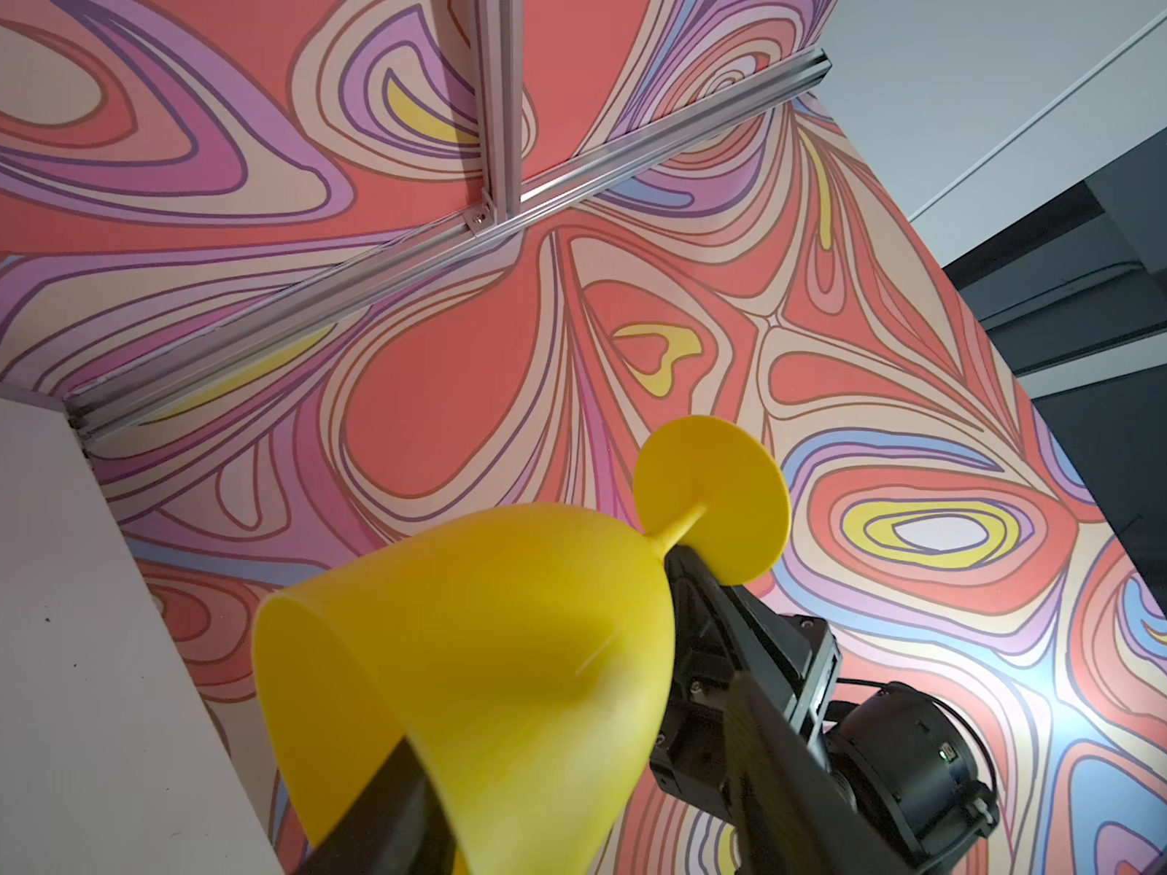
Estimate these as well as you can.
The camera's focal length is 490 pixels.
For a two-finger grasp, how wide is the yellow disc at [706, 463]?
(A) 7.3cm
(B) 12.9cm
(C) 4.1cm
A
